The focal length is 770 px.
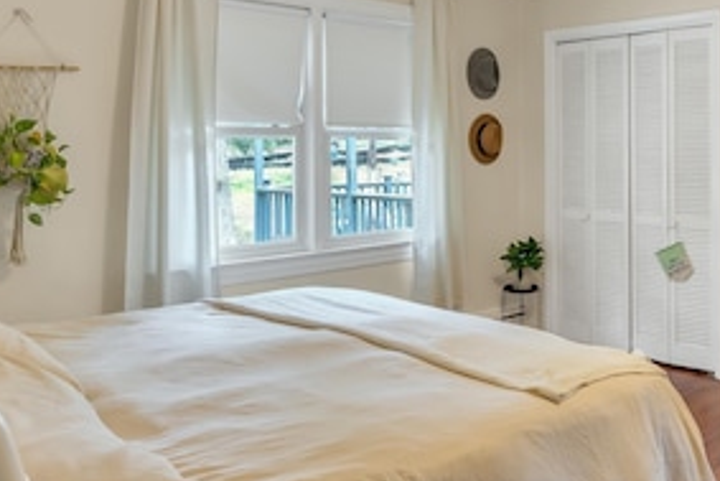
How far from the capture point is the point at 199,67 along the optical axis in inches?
145

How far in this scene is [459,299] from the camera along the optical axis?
4.68m

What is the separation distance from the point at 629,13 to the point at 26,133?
322cm

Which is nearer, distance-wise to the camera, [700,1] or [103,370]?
[103,370]

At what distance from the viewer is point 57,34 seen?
3469 mm

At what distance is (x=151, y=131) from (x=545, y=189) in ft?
8.45

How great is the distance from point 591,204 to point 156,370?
3161 mm

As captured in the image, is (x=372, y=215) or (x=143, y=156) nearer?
(x=143, y=156)

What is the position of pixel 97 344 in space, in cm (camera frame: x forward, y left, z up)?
(278, 81, -31)

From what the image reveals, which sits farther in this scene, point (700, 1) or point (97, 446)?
point (700, 1)

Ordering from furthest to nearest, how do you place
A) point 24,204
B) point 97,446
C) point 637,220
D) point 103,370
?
point 637,220
point 24,204
point 103,370
point 97,446

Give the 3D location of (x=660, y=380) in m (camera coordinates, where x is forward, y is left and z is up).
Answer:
(2.20, -0.89, -0.42)

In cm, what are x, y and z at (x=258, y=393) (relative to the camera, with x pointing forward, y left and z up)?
(220, 24, -39)

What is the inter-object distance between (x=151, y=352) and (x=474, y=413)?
3.81 ft

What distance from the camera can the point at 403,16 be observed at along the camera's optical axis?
4.50 meters

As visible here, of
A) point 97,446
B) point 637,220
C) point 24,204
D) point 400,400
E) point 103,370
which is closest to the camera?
point 97,446

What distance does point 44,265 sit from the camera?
354cm

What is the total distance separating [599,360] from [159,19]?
2.48 metres

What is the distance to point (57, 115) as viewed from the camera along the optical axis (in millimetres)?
3498

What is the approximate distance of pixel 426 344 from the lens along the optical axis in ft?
8.05

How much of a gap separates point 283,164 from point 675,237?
229 cm

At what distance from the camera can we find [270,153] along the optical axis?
419cm

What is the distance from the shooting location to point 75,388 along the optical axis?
211 centimetres
